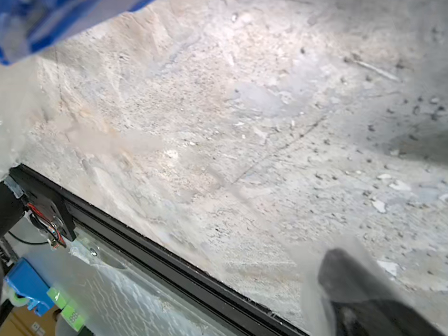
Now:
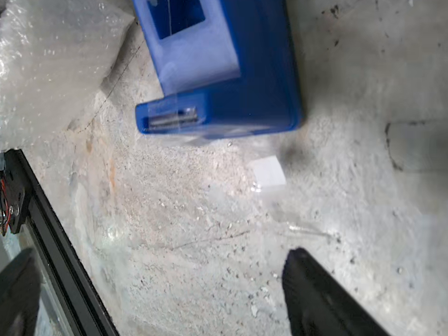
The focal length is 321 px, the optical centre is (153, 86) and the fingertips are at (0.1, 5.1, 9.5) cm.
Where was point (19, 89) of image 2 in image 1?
out of view
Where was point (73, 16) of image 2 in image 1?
out of view
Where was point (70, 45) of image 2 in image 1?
out of view
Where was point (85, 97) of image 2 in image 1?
[30, 80]
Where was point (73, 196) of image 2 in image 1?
[98, 182]
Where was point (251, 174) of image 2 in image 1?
[289, 38]
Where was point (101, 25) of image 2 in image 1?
out of view
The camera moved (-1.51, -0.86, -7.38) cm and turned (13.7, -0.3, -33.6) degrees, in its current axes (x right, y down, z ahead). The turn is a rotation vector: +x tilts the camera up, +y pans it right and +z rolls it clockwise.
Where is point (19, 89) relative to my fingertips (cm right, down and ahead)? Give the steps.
Match in image 1: out of view, so can't triangulate
Depth by eye ~ 20.6 cm
Right of the camera = (x - centre x) * depth / focal length = (19 - 153) * 20.6 / 321 = -8.6 cm
Down from the camera = (y - centre y) * depth / focal length = (89 - 86) * 20.6 / 321 = 0.2 cm
From the fingertips = (right, down, depth) - fingertips = (-8.6, 0.2, 20.6) - (0.1, 5.1, 9.5) = (-8.7, -4.9, 11.1) cm
If I closed now, would that point be between the fingertips? no
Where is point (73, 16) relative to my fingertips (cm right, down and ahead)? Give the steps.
Match in image 1: out of view, so can't triangulate
Depth by eye ~ 21.2 cm
Right of the camera ~ -5.3 cm
Down from the camera ~ -4.3 cm
From the fingertips = (right, down, depth) - fingertips = (-5.3, -4.3, 21.2) - (0.1, 5.1, 9.5) = (-5.4, -9.4, 11.7) cm
If I closed now, would that point be between the fingertips? no
